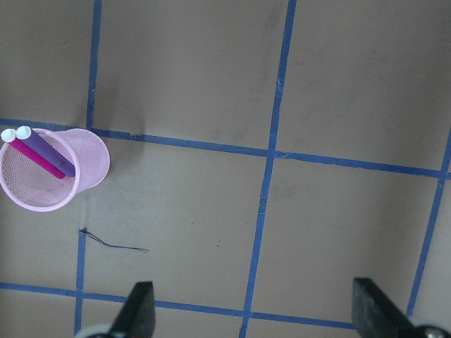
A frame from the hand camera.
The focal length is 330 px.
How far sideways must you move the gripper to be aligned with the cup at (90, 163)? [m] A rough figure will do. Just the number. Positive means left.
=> +0.17
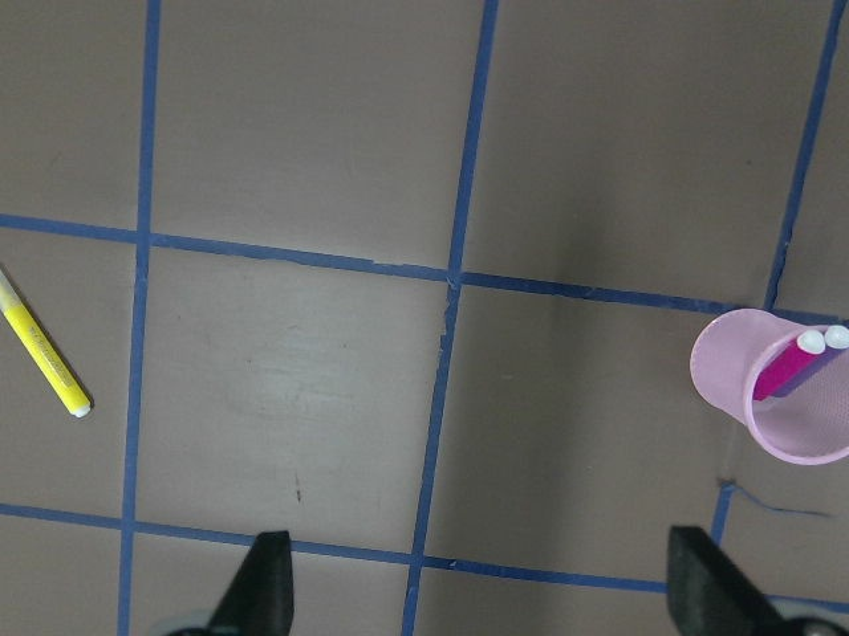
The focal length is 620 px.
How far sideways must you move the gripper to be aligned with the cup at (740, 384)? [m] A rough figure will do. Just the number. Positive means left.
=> -0.18
